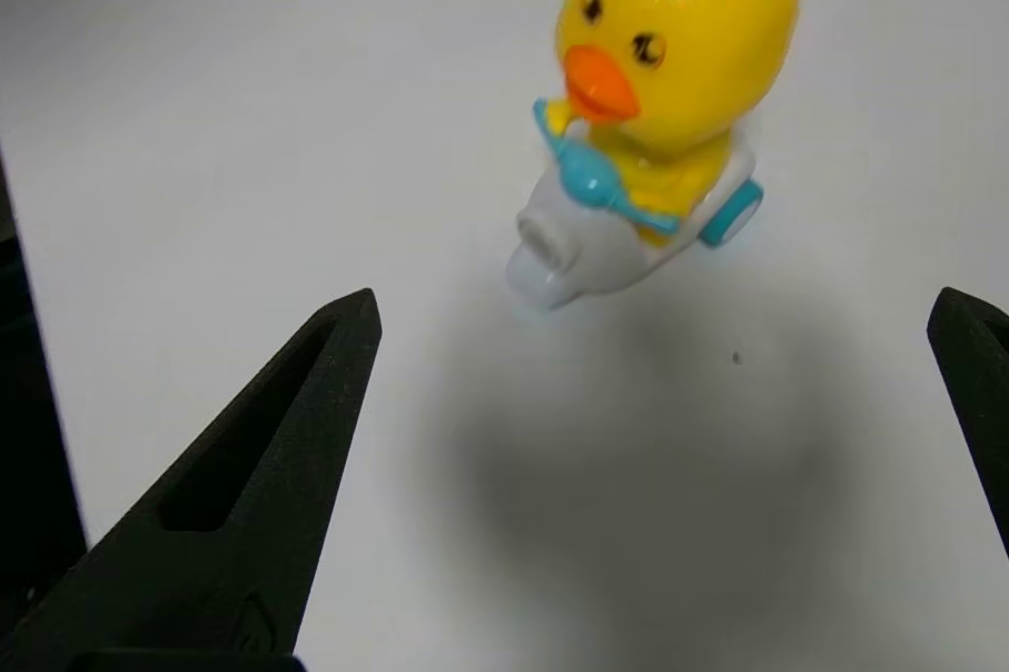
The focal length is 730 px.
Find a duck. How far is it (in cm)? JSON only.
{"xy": [675, 25], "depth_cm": 14.9}
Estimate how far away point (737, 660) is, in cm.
21.1
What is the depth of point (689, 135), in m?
0.167
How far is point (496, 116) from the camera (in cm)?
27.4
